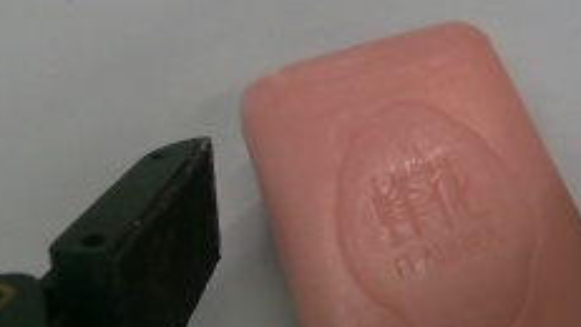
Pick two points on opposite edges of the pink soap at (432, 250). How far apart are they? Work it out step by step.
True span ≈ 5.2 cm
Endpoints: (292, 291), (575, 209)
Span in pixels = √((575 − 292)² + (291 − 209)²) = 295 px
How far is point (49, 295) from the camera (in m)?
0.066
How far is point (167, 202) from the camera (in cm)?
7.7
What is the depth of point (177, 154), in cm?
8.8
